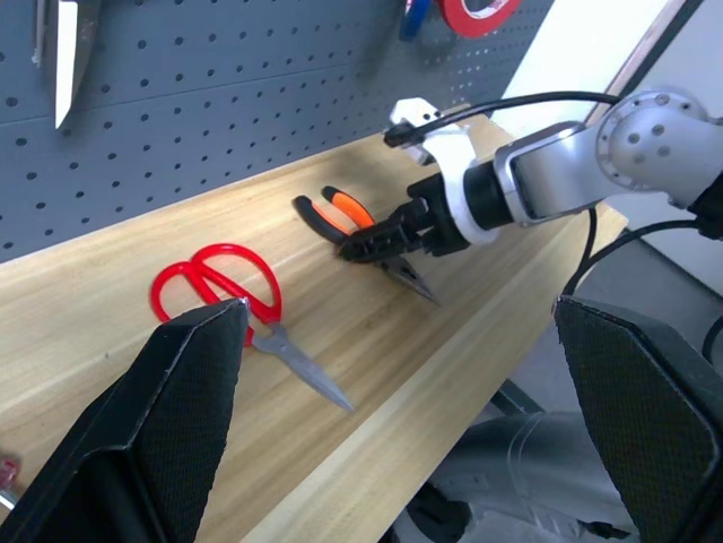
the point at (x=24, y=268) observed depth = 11.6 in
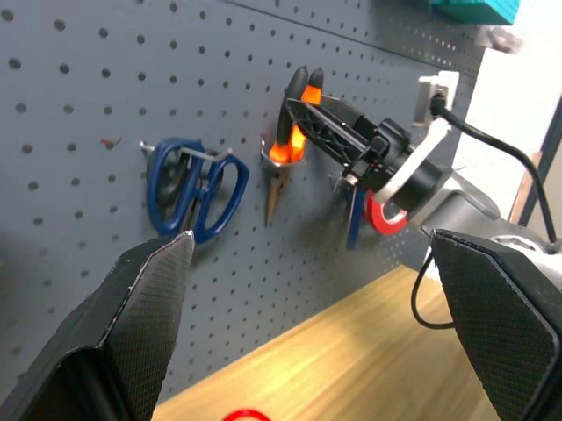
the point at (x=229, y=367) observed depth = 16.3 in
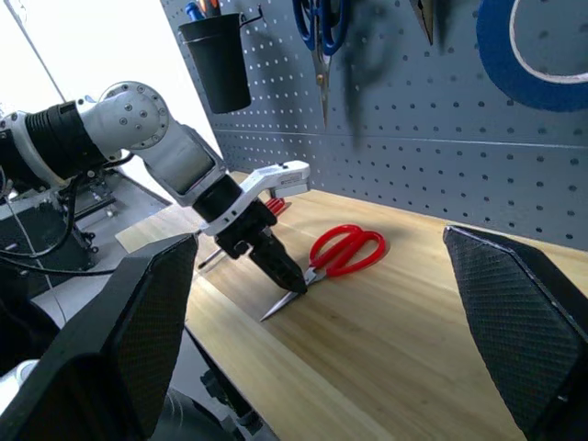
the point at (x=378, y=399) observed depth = 10.3 in
